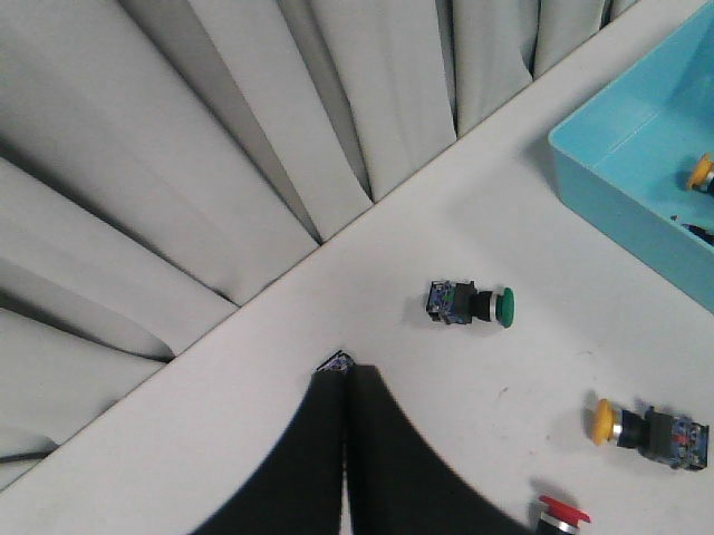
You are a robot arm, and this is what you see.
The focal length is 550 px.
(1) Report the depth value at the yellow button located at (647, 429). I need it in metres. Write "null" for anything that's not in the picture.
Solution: 0.427
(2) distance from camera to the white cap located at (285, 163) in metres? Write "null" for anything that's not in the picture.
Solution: null
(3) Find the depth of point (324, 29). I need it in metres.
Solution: 0.404
